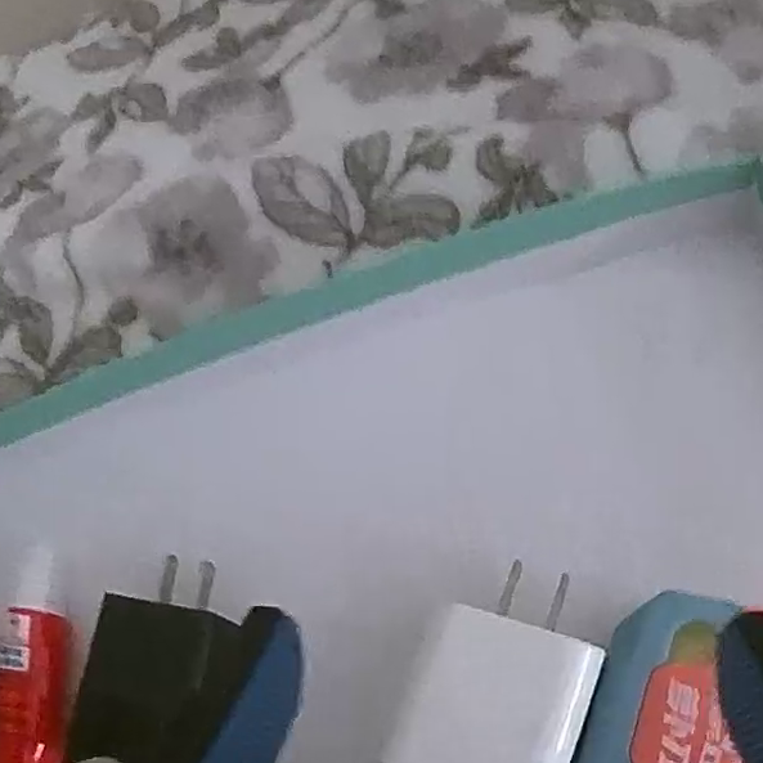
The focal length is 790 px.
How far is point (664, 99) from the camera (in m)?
0.27
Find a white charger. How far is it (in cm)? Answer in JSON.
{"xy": [498, 698], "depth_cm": 16.5}
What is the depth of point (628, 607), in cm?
19.6
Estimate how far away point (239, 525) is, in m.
0.22
